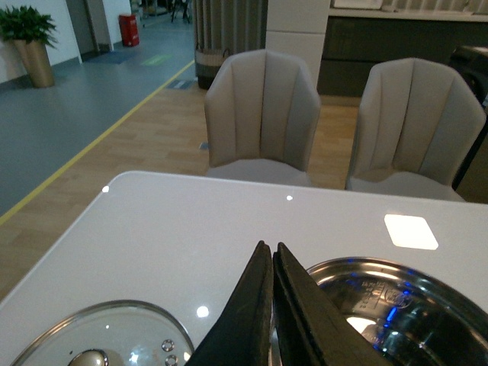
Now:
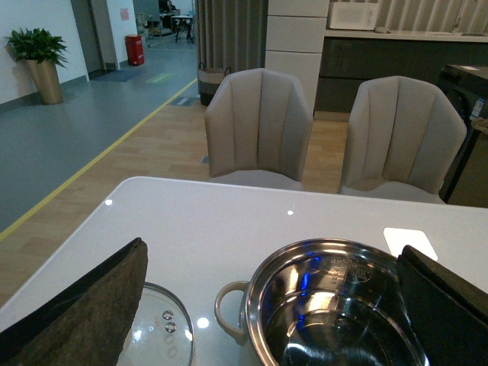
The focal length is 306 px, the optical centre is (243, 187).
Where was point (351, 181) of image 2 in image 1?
[359, 171]
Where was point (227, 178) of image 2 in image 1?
[228, 168]
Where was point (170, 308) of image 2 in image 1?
[171, 335]
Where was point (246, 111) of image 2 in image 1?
[248, 97]
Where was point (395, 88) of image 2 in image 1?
[409, 72]
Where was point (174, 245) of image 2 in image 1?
[173, 253]
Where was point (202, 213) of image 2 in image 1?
[204, 214]
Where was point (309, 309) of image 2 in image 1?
hidden
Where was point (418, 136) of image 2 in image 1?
[433, 124]
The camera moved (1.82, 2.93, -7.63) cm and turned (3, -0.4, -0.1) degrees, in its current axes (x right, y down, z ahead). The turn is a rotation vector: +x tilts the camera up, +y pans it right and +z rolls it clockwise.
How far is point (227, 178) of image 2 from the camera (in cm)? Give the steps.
In image 1: (228, 168)
Lens distortion: small
With the camera's turn undone = (228, 168) rotated by (-3, 0.4, 0.1) degrees = (230, 184)
Disparity in y = 184 − 178 = 6 px, too small to triangulate
Depth by eye ≈ 145.6 cm
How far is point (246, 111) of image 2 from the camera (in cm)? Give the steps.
In image 1: (248, 97)
Lens distortion: small
With the camera's turn undone = (248, 97) rotated by (-3, 0.4, 0.1) degrees = (250, 114)
Disparity in x = 250 − 246 = 4 px, too small to triangulate
Depth by eye ≈ 135.3 cm
